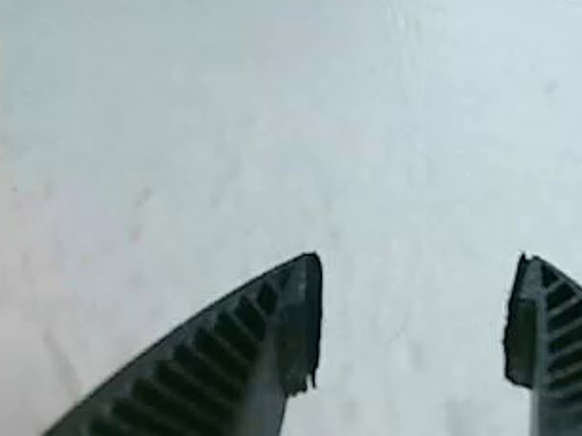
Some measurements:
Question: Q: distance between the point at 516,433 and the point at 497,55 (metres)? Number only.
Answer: 0.213

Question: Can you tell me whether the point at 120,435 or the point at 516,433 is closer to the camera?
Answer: point at 120,435

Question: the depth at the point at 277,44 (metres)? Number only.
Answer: 0.383

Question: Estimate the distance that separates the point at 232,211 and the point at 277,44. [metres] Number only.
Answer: 0.113

